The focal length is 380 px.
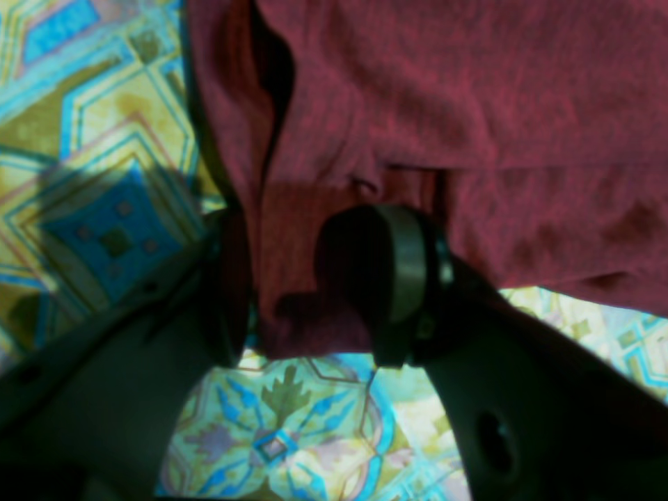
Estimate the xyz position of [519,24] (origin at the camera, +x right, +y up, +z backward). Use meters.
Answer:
(0.060, 0.073, -0.124)

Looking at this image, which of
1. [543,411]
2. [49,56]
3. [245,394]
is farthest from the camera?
[245,394]

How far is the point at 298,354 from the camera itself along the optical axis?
0.381ft

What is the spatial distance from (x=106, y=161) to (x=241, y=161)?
39 mm

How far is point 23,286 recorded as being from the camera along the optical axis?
108 millimetres

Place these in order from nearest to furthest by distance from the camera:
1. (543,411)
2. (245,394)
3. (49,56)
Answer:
(543,411) → (49,56) → (245,394)

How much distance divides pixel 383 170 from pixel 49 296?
10.7cm

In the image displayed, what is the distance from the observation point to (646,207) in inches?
5.36

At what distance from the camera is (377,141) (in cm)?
11.0

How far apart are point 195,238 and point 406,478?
0.121 meters

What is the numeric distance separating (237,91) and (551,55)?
0.344 ft

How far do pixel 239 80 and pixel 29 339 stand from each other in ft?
0.325

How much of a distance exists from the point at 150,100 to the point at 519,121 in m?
0.115

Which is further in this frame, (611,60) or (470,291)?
(611,60)

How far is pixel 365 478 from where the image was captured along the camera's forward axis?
143 millimetres

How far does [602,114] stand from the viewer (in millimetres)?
133

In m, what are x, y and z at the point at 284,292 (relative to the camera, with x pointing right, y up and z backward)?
(-0.015, -0.012, -0.111)

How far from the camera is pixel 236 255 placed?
98 mm

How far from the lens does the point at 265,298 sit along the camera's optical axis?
4.34 inches

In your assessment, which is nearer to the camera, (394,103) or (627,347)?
(394,103)

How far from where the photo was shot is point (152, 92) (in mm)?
105

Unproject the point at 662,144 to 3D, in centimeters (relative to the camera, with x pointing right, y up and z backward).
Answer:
(11.9, 3.8, -13.9)

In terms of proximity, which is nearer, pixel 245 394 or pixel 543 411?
pixel 543 411
